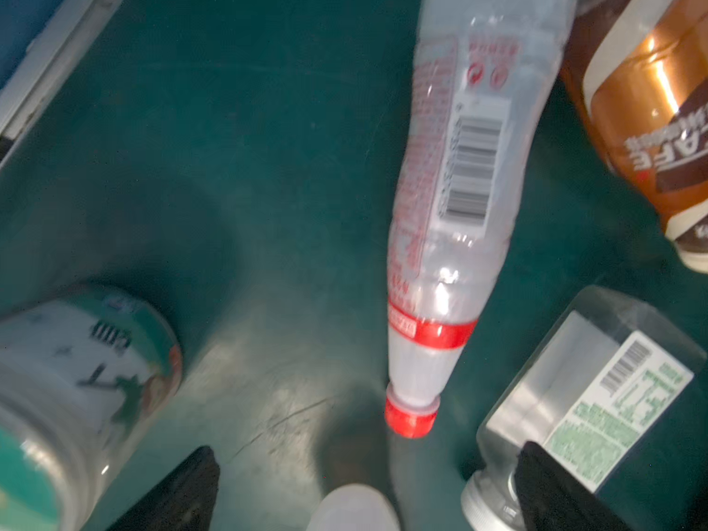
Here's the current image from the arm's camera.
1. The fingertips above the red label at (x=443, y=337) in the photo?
no
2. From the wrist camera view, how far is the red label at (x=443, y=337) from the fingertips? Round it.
7 cm
